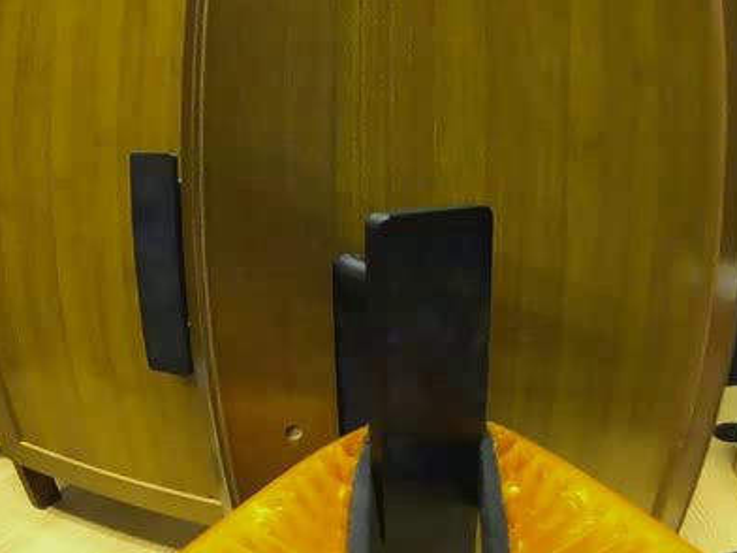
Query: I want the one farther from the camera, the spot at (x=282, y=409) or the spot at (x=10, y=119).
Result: The spot at (x=10, y=119)
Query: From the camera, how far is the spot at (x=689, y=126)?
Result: 254mm
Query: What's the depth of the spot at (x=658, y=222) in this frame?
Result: 256mm
